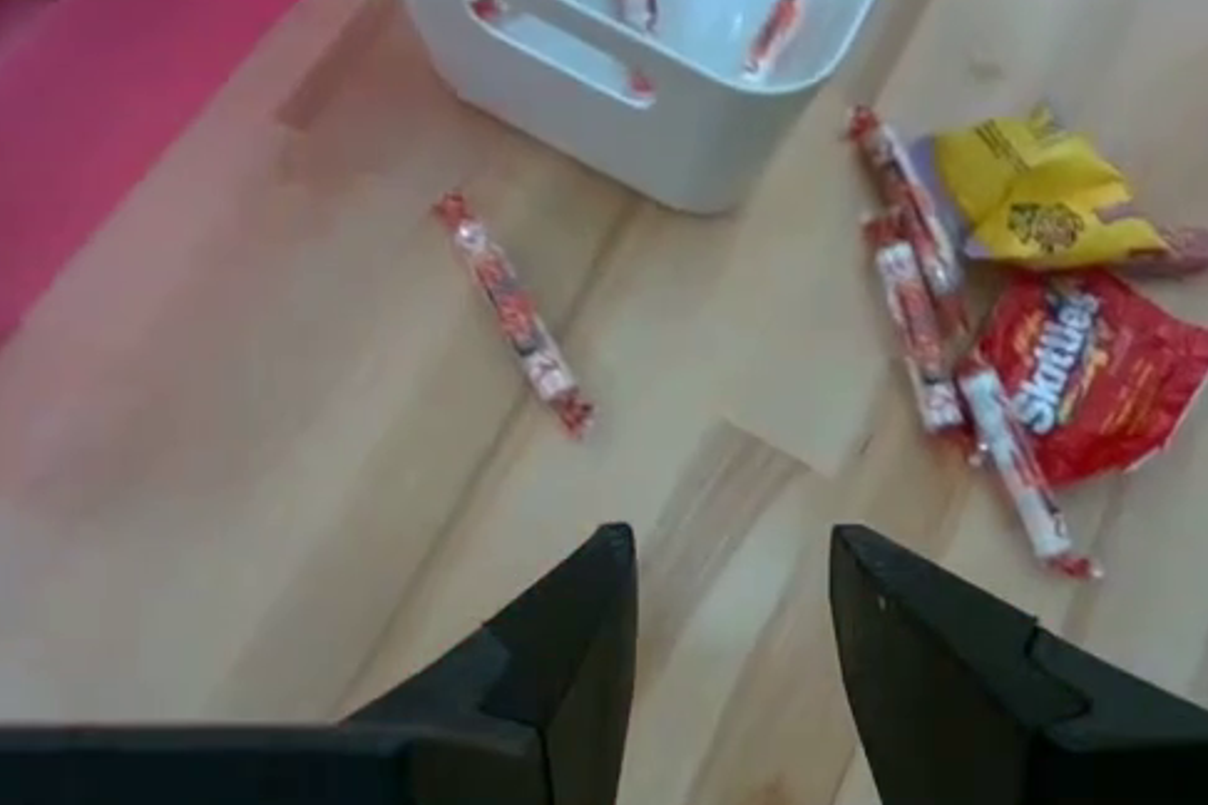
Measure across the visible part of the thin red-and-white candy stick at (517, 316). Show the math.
Real size ≈ 8.8 cm
Opposite edges: (448, 194), (583, 432)
Apparent size = √((583 − 448)² + (432 − 194)²) = 274 px
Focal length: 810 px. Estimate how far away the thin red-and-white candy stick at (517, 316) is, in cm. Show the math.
Depth = focal length × real size ÷ apparent size = 810 × 8.8 ÷ 274 = 26.0 cm
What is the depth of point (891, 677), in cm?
8.4
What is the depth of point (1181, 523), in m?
0.269
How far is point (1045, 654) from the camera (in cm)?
6.9
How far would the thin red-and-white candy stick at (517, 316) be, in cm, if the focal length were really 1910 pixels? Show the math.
Depth = focal length × real size ÷ apparent size = 1910 × 8.8 ÷ 274 = 61.3 cm
